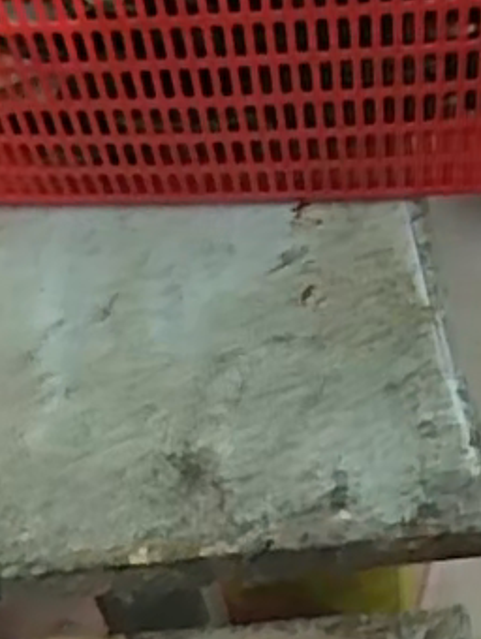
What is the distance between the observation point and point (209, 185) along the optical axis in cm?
82.2

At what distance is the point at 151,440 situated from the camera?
2.364ft

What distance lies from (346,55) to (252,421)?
0.804 feet

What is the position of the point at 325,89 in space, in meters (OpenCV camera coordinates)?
(0.057, -0.154, 0.739)

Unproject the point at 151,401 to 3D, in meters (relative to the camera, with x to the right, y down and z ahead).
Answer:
(-0.060, 0.055, 0.741)

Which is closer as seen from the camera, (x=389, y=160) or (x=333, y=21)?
(x=333, y=21)

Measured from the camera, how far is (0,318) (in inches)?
31.81

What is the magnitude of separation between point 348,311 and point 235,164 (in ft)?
0.446

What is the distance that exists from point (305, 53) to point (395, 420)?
24.3 centimetres

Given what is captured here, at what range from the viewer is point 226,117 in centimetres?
76.1

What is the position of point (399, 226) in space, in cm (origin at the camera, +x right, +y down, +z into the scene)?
(11.7, -6.9, 81.7)

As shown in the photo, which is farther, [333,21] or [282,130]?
[282,130]

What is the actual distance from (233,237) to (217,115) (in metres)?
0.103

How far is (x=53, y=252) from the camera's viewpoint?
0.845 m

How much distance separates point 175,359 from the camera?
760mm

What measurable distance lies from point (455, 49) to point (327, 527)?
310 millimetres

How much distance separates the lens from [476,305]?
1.557m

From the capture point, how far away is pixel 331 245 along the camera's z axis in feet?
2.660

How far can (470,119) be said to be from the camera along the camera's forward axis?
2.488 feet

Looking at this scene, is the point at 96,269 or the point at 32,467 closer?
the point at 32,467

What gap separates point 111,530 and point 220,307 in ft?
0.598
